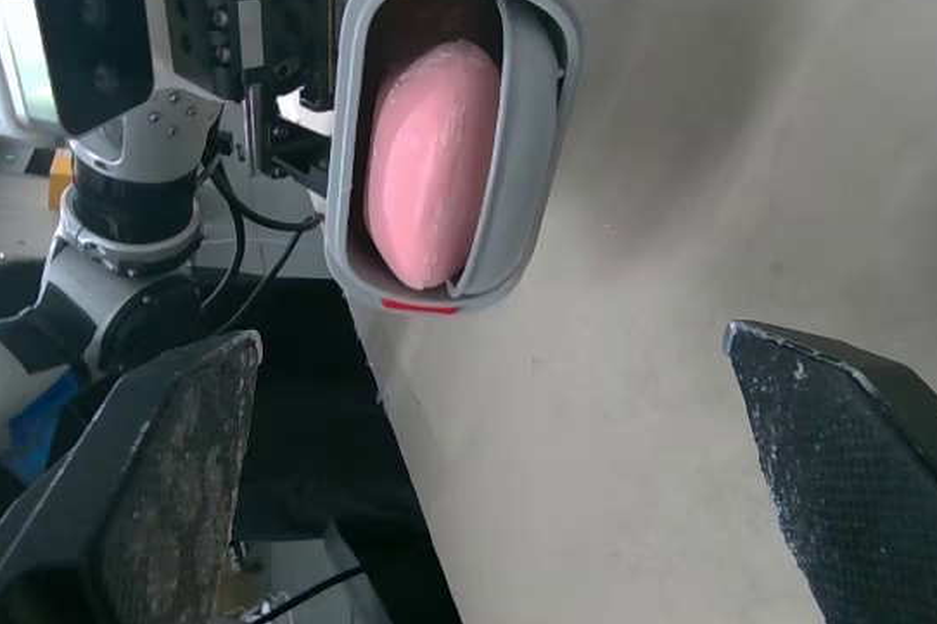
What's the camera depth reading for the pink soap bar? A rough figure will do. Say it as you would aloud.
twelve centimetres
The pink soap bar — real length? A rough figure will do. Say it as you would aloud.
four centimetres
